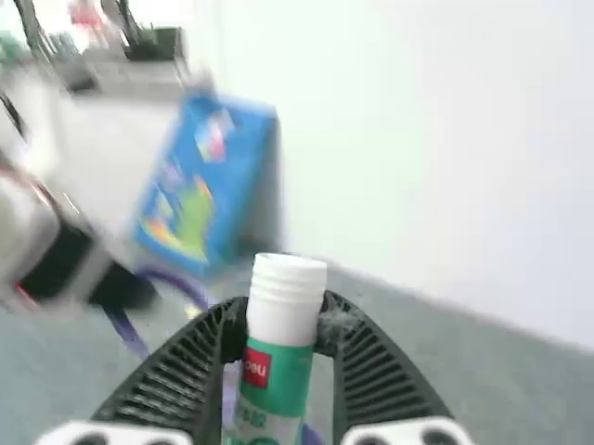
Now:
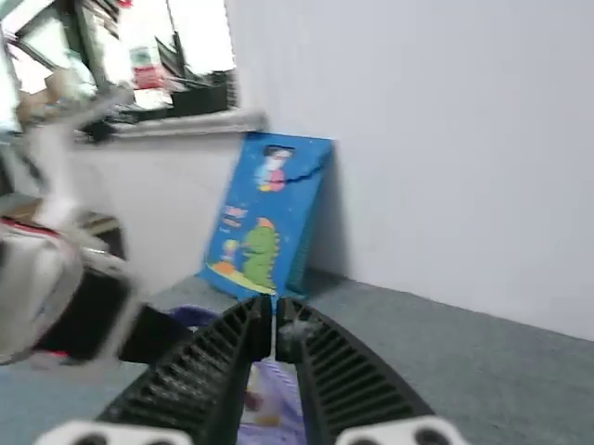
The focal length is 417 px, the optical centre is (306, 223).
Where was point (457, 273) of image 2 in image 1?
[374, 248]
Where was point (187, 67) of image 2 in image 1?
[128, 14]
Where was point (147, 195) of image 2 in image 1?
[74, 146]
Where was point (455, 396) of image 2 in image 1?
hidden
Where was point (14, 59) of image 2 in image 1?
out of view
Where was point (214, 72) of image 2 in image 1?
[158, 27]
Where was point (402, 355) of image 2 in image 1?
hidden
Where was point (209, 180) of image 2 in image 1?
[144, 138]
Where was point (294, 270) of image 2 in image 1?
[227, 234]
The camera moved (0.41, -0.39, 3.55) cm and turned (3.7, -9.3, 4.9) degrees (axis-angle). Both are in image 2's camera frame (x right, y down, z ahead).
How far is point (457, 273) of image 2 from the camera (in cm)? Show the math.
In image 1: (374, 248)
Lens distortion: small
Corrected for the turn = (374, 248) rotated by (-3.7, 9.3, -4.9) degrees = (450, 268)
Disparity in x = 450 − 457 = -7 px, too small to triangulate
Depth by eye ≈ 53.9 cm
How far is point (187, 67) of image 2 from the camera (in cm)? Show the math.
In image 1: (128, 14)
Lens distortion: small
Corrected for the turn = (128, 14) rotated by (-3.7, 9.3, -4.9) degrees = (193, 69)
Disparity in x = 193 − 187 = 6 px, too small to triangulate
Depth by eye ≈ 96.6 cm
